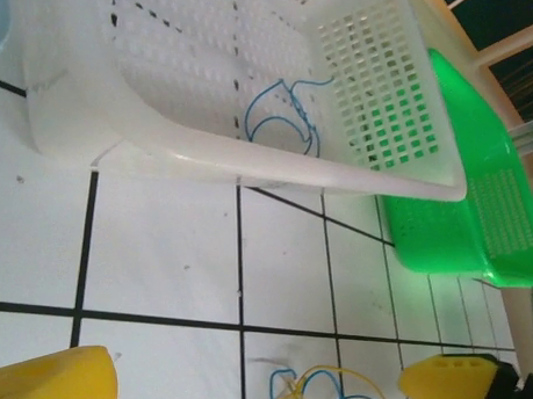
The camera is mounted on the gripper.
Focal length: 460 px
To hold on to the part of the green basket at [458, 244] with a single half-width crop, which side should I cut away, left or right? Left.
If the robot turned its wrist camera as little as possible so that the green basket at [458, 244] ended up dead centre, would it turn left or right? Right.
